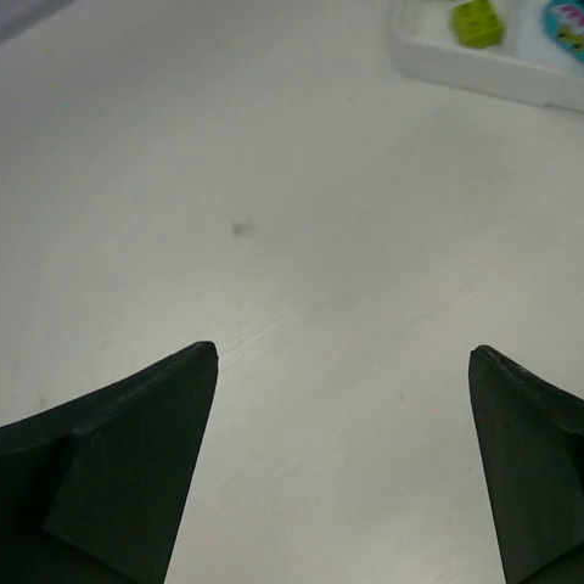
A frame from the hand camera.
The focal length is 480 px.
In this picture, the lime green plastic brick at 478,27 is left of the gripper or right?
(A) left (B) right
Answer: B
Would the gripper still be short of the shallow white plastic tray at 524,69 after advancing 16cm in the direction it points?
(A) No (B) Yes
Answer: B
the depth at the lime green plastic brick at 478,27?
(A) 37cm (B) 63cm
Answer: A
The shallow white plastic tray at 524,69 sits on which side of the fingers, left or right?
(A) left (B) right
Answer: B
